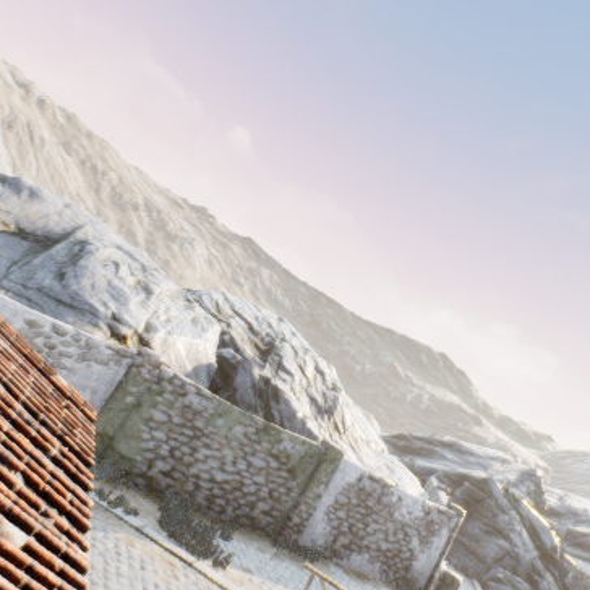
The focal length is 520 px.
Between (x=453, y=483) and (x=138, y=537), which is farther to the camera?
(x=453, y=483)

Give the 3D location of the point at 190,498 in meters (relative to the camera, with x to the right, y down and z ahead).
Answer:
(-2.76, 5.69, 15.25)

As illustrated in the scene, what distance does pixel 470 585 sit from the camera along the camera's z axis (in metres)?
23.2

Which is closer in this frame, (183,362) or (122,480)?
(122,480)

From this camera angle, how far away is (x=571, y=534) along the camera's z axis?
31.9 m

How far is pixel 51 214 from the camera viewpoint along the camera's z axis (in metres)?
19.2

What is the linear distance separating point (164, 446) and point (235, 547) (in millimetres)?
3274

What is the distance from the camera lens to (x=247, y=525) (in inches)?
625

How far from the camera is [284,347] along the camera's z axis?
2607 cm

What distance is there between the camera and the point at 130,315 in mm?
16183

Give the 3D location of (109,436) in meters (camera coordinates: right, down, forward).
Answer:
(-4.61, 3.66, 14.41)

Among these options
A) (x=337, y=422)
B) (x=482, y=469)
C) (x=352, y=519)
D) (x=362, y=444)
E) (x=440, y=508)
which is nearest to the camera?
(x=352, y=519)

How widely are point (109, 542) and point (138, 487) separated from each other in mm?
3325

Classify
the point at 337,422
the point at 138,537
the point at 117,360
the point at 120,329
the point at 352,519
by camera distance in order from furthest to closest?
the point at 337,422 > the point at 352,519 > the point at 120,329 > the point at 117,360 > the point at 138,537

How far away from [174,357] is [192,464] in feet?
11.6

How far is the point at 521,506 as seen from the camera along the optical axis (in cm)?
2725

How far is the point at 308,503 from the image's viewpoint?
640 inches

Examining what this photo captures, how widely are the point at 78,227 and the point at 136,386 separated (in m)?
8.03

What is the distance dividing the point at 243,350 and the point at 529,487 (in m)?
23.0

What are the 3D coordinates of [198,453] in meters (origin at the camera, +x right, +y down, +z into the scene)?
(-2.54, 4.43, 15.24)

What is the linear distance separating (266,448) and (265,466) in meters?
0.54

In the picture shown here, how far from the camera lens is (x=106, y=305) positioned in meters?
15.9
